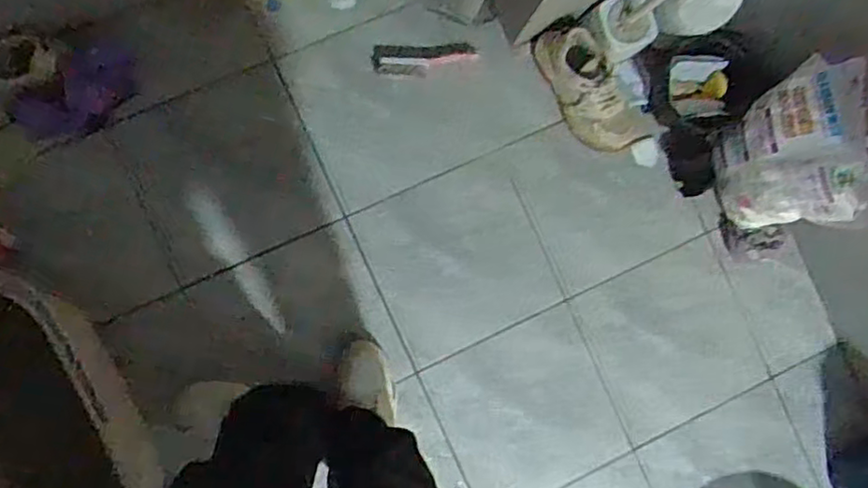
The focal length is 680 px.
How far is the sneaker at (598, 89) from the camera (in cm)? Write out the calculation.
Edges: (543, 32), (630, 145)
Physical size parallel to the image plane ≈ 24.9 cm
Size in the image = √((630 - 543)² + (145 - 32)²) = 143 px
Distance from the camera = focal length · physical size / size in the image = 680 · 24.9 / 143 = 118.4 cm
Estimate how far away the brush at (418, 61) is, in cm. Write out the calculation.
Edges: (370, 59), (477, 56)
Physical size parallel to the image plane ≈ 18.7 cm
Size in the image = √((477 - 370)² + (59 - 56)²) = 107 px
Distance from the camera = focal length · physical size / size in the image = 680 · 18.7 / 107 = 118.8 cm
